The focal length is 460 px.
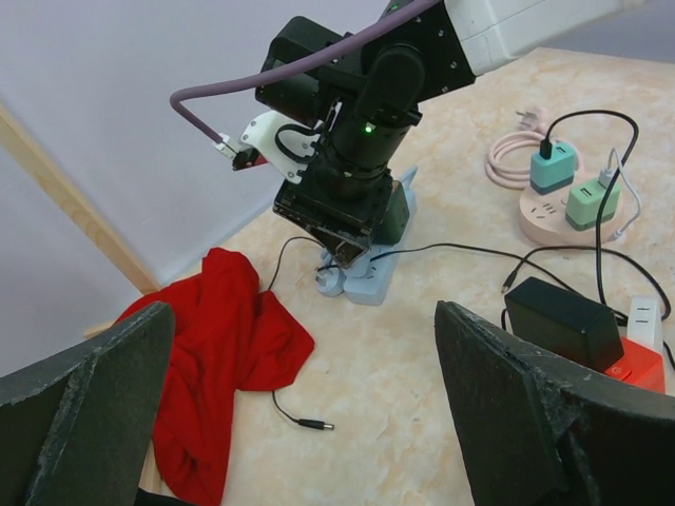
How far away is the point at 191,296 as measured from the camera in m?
0.582

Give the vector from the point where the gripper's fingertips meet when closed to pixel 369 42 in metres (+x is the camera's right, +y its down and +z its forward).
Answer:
(0.031, -0.153, 0.143)

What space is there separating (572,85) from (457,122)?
0.562 ft

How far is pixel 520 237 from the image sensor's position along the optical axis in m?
0.546

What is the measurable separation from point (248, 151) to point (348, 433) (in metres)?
0.288

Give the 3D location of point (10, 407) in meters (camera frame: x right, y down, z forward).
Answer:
(-0.048, 0.023, 0.063)

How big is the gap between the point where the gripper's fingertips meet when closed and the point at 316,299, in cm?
42.8

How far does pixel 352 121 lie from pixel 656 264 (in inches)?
13.88

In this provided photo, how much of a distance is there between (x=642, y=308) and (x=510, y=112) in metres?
0.433

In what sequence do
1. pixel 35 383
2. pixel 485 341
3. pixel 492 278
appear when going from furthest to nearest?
1. pixel 492 278
2. pixel 485 341
3. pixel 35 383

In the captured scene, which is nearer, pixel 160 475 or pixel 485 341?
pixel 485 341

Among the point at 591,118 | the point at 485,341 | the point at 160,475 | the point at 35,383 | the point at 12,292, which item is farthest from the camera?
the point at 591,118

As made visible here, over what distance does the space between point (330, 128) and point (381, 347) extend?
0.247 meters

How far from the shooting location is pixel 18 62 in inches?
19.13

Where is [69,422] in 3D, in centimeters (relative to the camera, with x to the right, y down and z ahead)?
(-4.9, 3.1, 7.9)

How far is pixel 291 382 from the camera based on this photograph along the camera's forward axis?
1.646ft

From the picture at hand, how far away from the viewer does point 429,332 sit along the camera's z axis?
497 mm

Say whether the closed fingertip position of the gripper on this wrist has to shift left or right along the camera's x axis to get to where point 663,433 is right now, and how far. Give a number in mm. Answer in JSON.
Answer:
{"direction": "right", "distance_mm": 51}

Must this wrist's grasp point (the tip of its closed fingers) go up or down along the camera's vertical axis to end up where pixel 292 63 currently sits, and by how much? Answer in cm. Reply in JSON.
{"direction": "up", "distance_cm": 14.9}

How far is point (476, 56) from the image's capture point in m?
0.273

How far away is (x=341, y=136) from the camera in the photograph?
14.07 inches

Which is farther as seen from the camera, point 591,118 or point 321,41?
point 591,118

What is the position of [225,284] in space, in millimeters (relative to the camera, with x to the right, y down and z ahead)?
(-141, 39, 560)

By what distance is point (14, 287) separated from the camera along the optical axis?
0.573 m

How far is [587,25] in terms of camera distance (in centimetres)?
25.2

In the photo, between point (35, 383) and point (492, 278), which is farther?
point (492, 278)

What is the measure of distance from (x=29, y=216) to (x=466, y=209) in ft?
1.845
